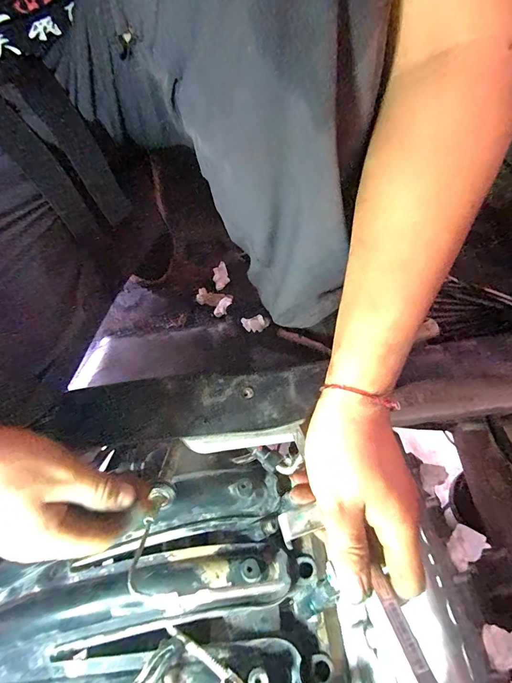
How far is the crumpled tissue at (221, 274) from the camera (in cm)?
64.6
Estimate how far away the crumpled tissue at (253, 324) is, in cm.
53.0
